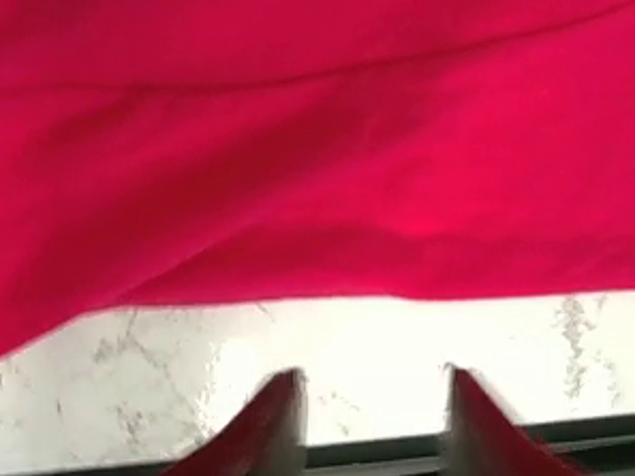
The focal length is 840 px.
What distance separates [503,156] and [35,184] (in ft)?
0.452

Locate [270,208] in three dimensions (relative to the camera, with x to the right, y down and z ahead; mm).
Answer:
(-13, -8, 236)

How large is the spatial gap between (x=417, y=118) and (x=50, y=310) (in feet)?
0.379

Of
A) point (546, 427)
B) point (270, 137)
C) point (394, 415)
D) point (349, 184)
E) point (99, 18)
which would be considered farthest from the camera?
point (546, 427)

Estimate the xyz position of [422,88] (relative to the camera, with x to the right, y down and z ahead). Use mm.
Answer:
(30, -43, 242)

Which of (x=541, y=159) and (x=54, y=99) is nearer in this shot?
(x=54, y=99)

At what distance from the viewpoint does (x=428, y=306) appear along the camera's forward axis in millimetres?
292

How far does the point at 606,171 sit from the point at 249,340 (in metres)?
0.132

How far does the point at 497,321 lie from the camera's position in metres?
0.305

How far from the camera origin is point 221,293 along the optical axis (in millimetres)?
257

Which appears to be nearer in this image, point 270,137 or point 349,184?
point 270,137

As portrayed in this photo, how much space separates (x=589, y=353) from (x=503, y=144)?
11.5 cm

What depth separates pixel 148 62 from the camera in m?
0.214

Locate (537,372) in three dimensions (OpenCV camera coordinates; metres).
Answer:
(0.088, 0.054, 0.326)

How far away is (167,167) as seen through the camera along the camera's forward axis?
0.227m

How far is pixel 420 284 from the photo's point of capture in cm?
27.7

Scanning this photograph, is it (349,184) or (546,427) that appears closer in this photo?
(349,184)

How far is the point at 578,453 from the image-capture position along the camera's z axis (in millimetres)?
365

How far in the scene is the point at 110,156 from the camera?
22.3cm

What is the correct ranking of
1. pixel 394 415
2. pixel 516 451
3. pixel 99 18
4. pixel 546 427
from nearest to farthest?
pixel 516 451
pixel 99 18
pixel 394 415
pixel 546 427

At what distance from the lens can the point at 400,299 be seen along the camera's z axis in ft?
0.937

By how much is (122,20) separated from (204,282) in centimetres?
8.1

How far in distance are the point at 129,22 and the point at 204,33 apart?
0.019 metres
